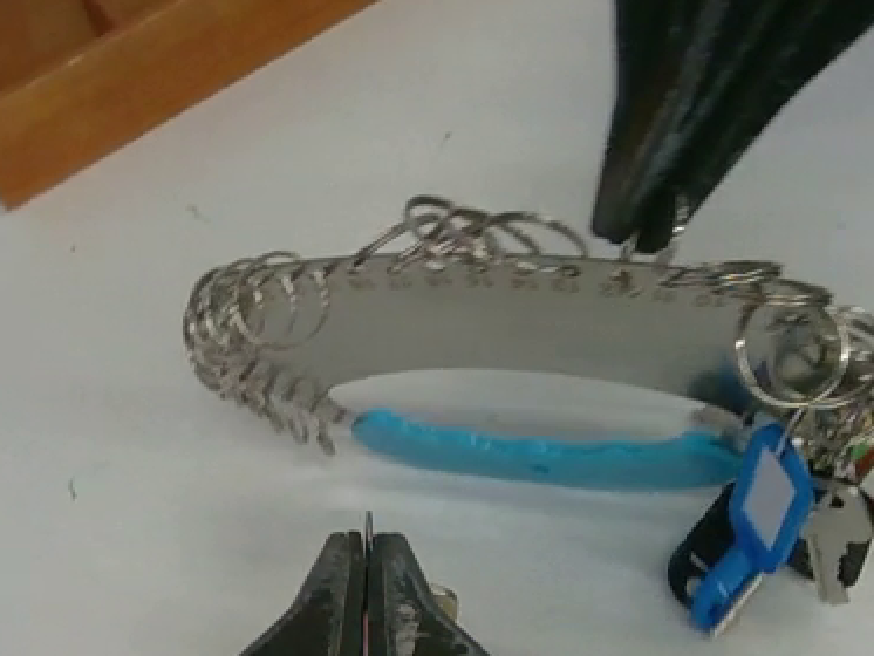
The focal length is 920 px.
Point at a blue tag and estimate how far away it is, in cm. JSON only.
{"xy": [772, 504], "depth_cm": 20.5}
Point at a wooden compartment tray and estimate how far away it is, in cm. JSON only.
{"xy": [5, 1], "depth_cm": 44.3}
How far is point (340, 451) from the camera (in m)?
0.312
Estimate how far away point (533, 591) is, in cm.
27.0
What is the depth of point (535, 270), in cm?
18.6
